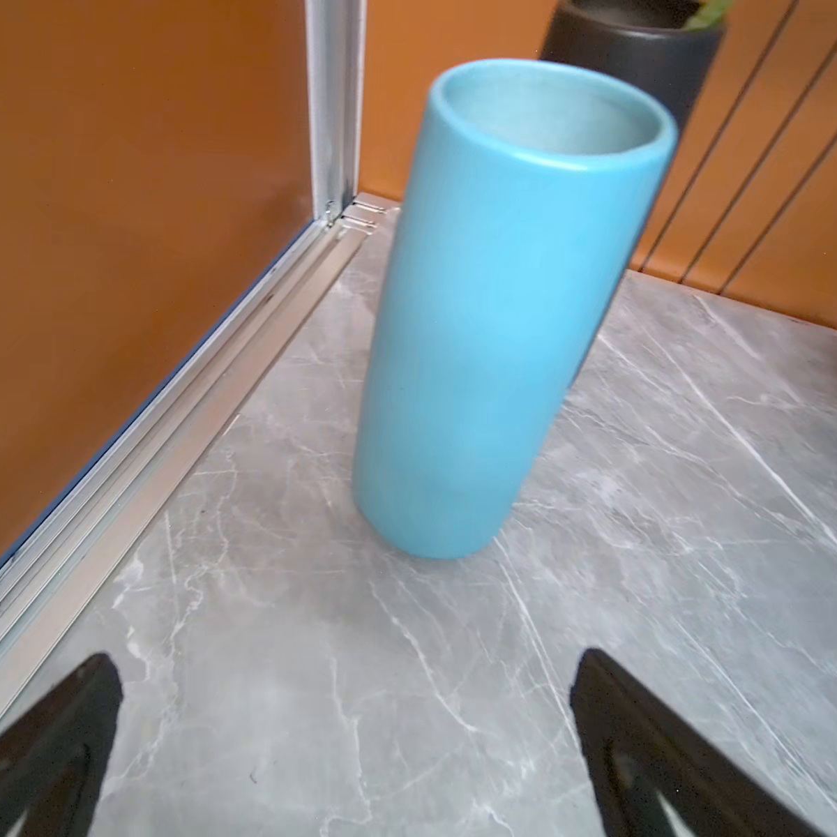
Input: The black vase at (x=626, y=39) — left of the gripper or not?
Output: No
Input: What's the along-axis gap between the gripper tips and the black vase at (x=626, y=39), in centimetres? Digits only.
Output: 17.4
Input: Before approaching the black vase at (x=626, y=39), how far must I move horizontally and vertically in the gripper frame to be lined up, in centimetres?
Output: right: 11.4, up: 12.9
